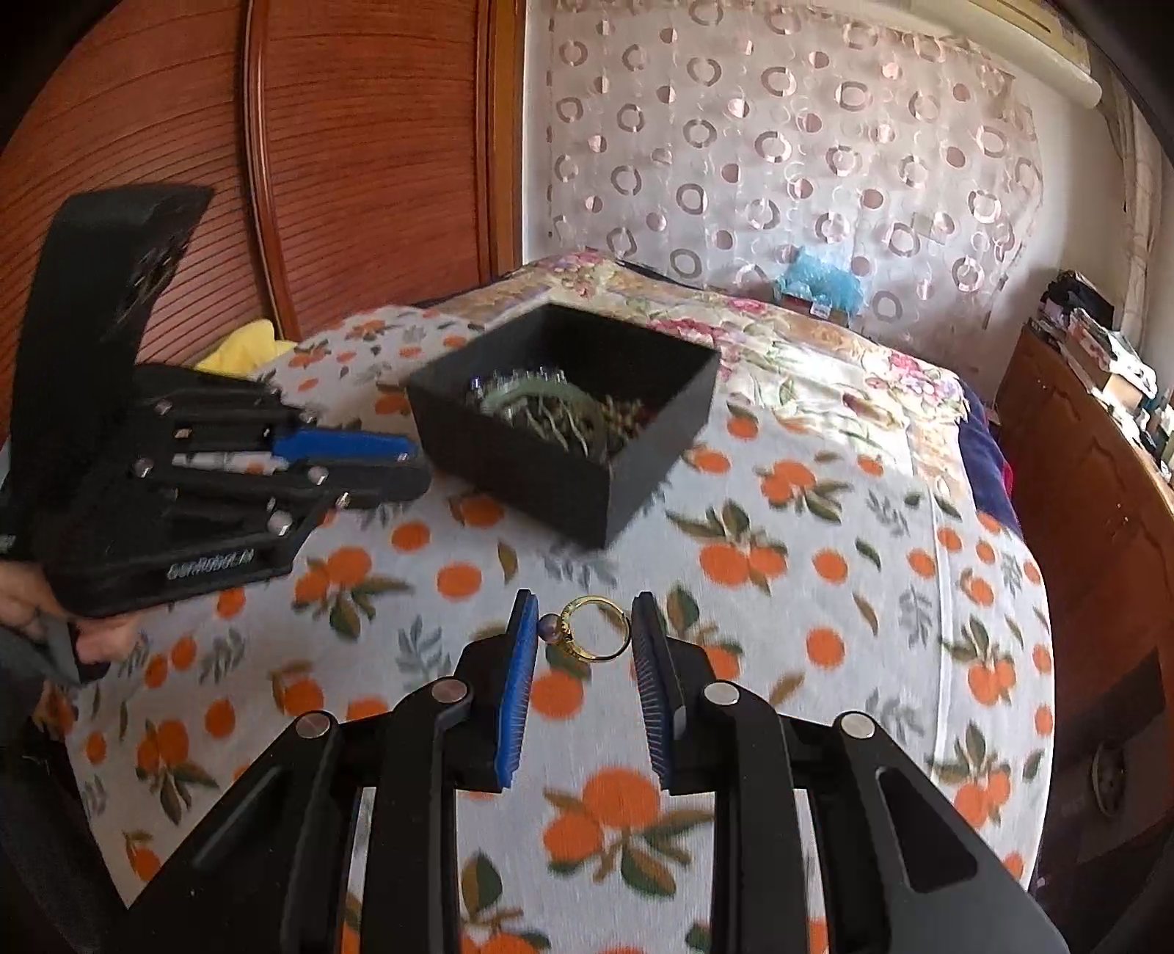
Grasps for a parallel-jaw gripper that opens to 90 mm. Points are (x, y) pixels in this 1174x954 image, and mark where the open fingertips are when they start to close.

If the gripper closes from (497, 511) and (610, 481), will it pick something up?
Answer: No

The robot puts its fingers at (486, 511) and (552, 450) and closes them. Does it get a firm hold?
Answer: Yes

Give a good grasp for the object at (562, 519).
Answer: [[537, 390], [572, 407]]

